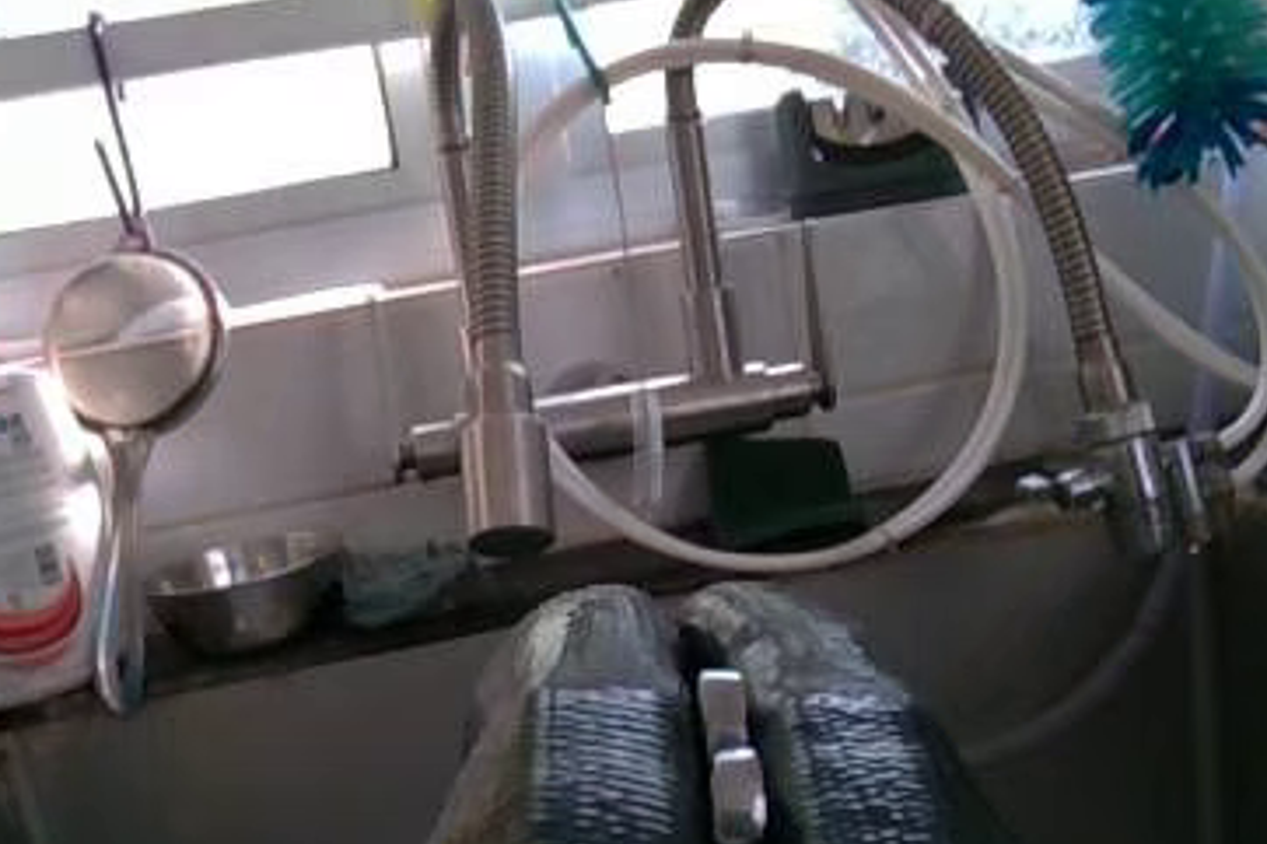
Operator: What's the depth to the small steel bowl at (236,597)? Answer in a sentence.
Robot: The camera sees the small steel bowl at (236,597) at a depth of 0.569 meters.
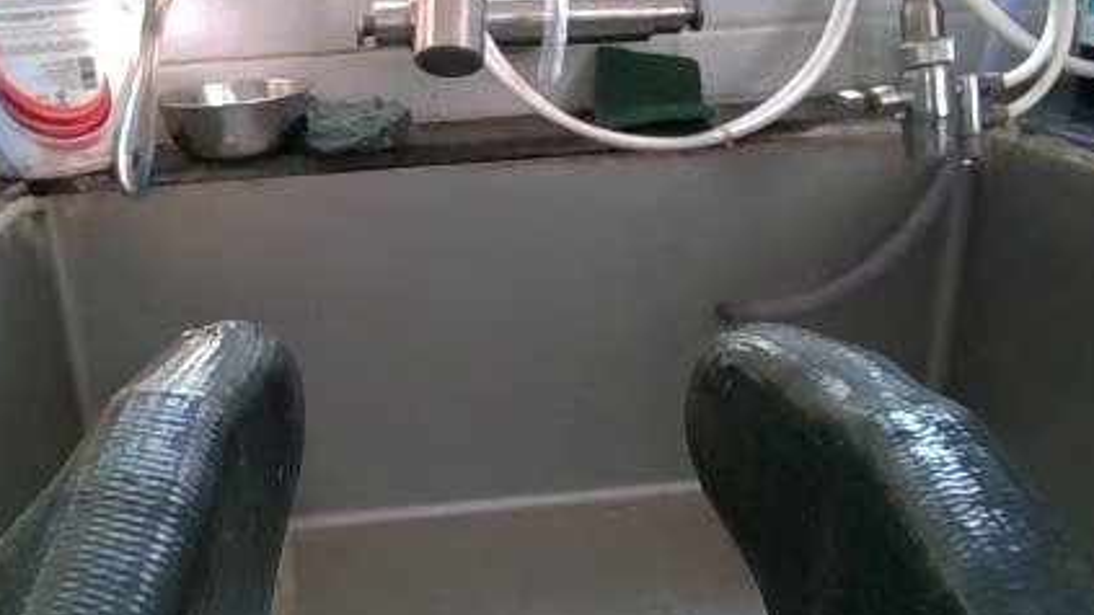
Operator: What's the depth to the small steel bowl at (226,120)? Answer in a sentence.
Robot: The camera sees the small steel bowl at (226,120) at a depth of 0.552 meters.
